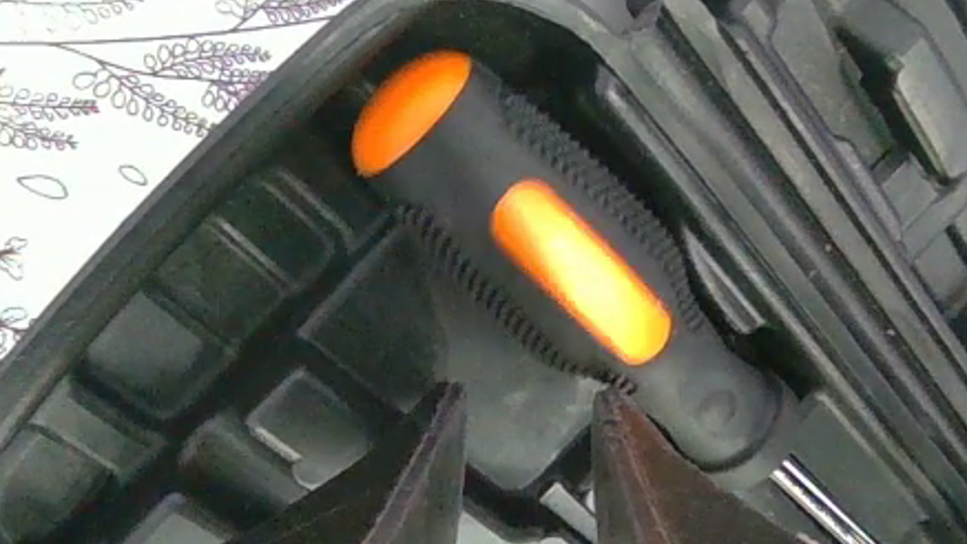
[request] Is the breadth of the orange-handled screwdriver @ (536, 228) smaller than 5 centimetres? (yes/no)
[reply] Yes.
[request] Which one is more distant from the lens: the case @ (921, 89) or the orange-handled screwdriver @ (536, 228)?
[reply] The case.
